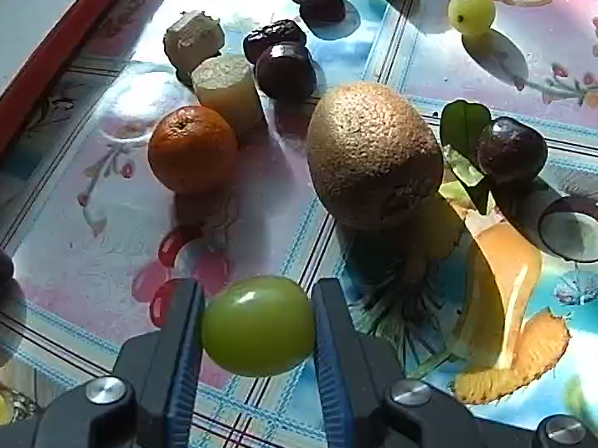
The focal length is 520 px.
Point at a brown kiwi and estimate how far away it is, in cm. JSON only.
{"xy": [375, 156], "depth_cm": 16.4}
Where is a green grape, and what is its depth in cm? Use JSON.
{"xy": [258, 332], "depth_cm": 10.5}
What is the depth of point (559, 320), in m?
0.151
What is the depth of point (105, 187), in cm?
23.6
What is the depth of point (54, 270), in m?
0.213
